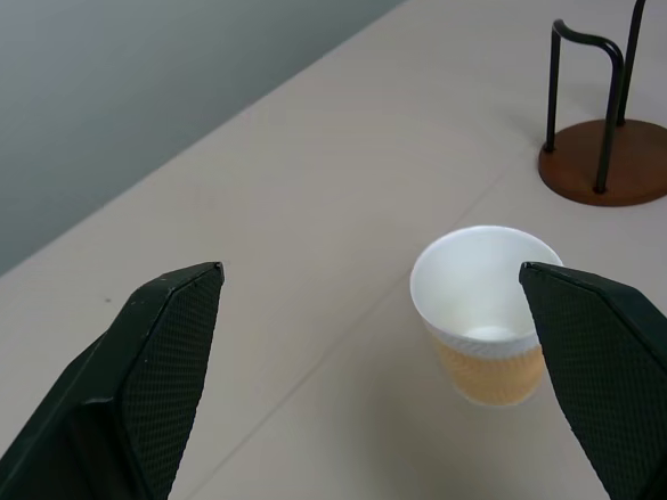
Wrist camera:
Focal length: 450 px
The point at x=473, y=165 lies at roughly 410mm from the camera.
The distance between the lens and the point at x=396, y=399 is 279mm.
Along the depth axis, the point at x=519, y=203 lies beyond the point at x=362, y=410 by 84mm.
A string stretched from the point at x=362, y=410 to the point at x=519, y=203 would measure 208mm.
The 3D distance between the point at x=521, y=163 and the point at x=396, y=399 comes to 240mm.
